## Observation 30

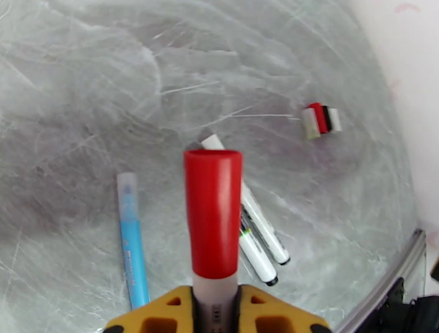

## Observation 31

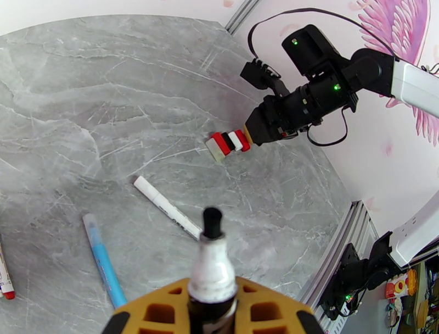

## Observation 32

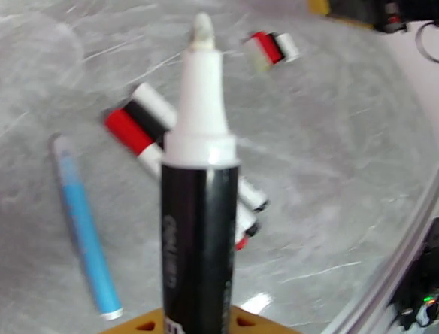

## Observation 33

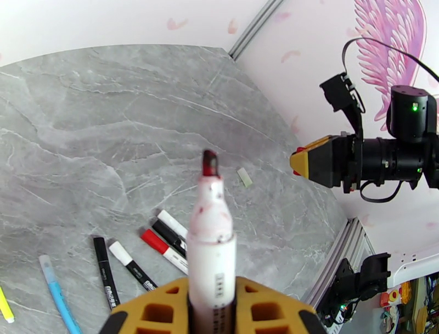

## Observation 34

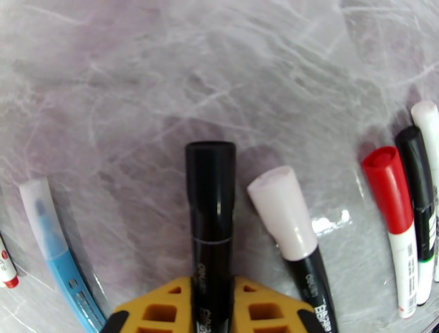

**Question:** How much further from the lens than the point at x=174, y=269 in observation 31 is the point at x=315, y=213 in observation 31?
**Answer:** 19.1 centimeters

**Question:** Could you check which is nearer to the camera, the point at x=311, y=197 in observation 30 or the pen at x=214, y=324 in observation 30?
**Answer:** the pen at x=214, y=324 in observation 30

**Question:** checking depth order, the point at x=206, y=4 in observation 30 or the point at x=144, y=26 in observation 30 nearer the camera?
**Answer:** the point at x=144, y=26 in observation 30

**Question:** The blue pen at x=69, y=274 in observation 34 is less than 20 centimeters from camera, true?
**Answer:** yes

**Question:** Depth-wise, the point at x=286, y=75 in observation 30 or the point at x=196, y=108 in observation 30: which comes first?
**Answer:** the point at x=196, y=108 in observation 30

